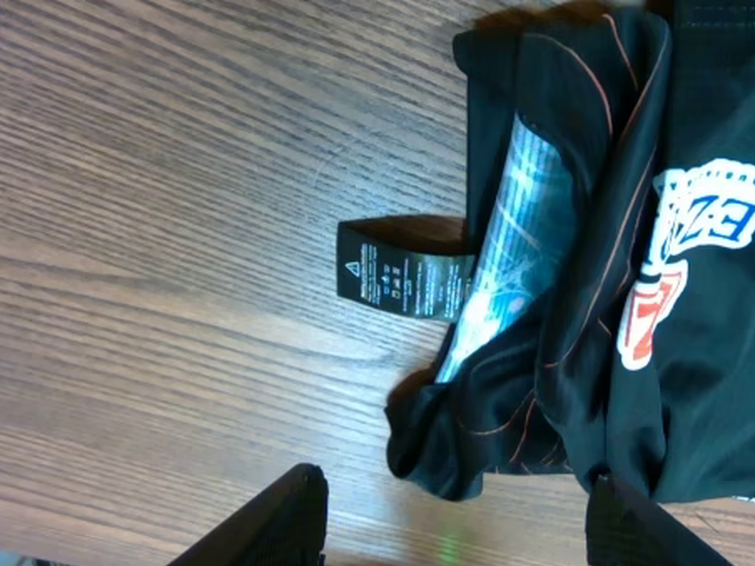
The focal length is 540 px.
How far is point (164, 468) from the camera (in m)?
0.27
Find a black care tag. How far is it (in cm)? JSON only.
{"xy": [413, 284], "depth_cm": 17.7}
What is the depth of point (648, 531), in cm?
6.9
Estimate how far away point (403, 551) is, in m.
0.30
